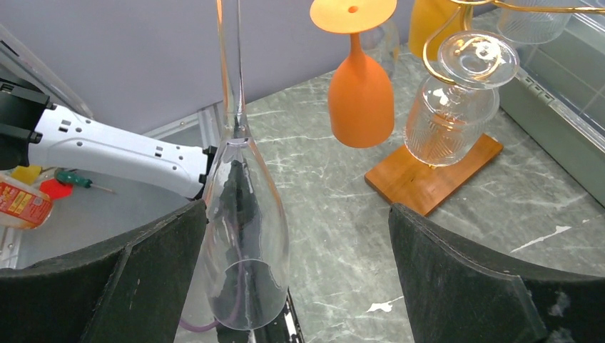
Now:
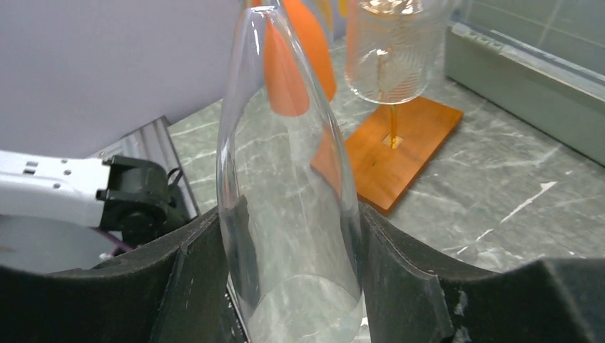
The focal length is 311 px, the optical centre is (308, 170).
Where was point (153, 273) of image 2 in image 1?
on the gripper
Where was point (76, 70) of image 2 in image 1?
[173, 54]
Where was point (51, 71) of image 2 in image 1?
[155, 54]
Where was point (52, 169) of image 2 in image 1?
[171, 154]
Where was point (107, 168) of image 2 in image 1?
[206, 156]
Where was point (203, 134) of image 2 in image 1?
[268, 120]
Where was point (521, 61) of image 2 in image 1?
[566, 117]
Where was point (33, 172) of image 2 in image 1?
[160, 155]
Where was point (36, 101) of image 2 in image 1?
[139, 76]
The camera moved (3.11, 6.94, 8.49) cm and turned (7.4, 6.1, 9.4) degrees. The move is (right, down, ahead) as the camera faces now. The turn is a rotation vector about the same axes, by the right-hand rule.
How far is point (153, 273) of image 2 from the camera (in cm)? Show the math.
In image 1: it moves with the camera, so can't triangulate
Estimated depth ≈ 7.3 cm
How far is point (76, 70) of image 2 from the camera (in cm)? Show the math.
In image 1: (173, 54)
Lens distortion: small
Without the rotation = (173, 54) rotated by (-7.4, -6.1, -9.4) degrees = (123, 119)
Disparity in y = 119 - 70 = 49 px
Pixels from centre = 119 - 170 = -51 px
Depth = (focal length × move down - pixels from centre × move ahead) / disparity = (311 × 6.94 - (-51) × 8.49) / 49 = (2158.34 - (-432.99)) / 49 = 2591.33 / 49 = 52.9 cm
